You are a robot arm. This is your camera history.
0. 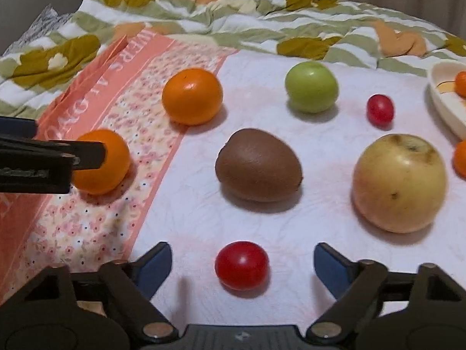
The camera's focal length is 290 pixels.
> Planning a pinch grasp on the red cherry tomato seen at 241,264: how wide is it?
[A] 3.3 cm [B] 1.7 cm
A
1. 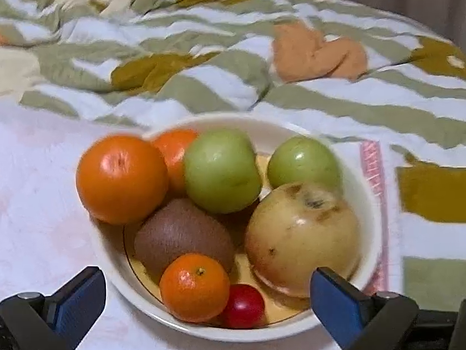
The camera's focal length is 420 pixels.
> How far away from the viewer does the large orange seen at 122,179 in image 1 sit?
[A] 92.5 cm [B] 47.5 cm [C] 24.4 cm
C
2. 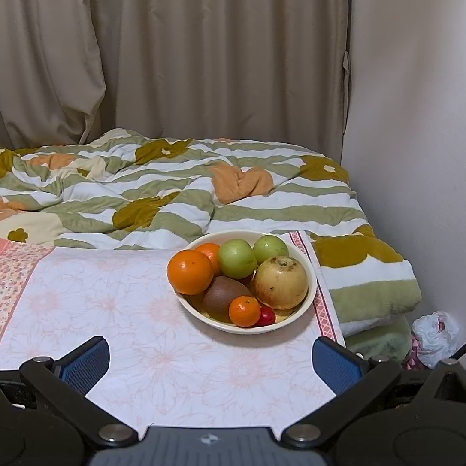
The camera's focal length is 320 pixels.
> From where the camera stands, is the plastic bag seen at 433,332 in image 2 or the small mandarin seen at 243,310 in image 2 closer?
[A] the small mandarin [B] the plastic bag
A
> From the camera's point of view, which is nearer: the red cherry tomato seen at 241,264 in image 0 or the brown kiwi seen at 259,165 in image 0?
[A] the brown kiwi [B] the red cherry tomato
B
